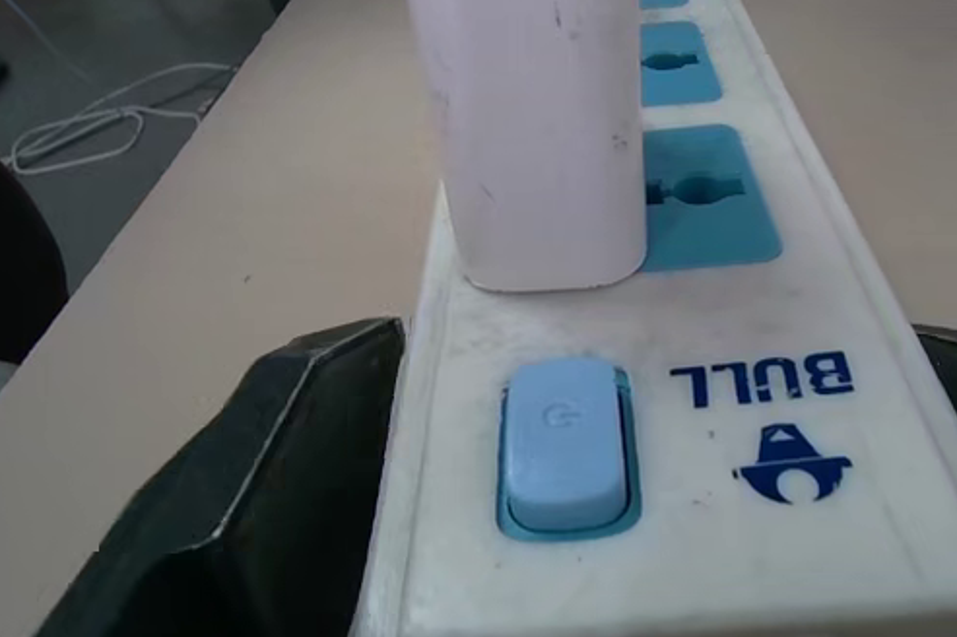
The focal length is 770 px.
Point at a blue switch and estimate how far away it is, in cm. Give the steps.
Location: (563, 447)
Opposite edges: (565, 358), (565, 531)
Apparent size = 531 − 358 = 173 px
Physical size ≈ 1.6 cm
Depth = focal length × physical size / apparent size = 770 × 1.6 / 173 = 7.1 cm
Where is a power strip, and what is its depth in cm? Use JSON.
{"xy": [818, 503], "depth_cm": 6.5}
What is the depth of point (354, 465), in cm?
7.6
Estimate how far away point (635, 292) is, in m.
0.084
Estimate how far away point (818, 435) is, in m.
0.069
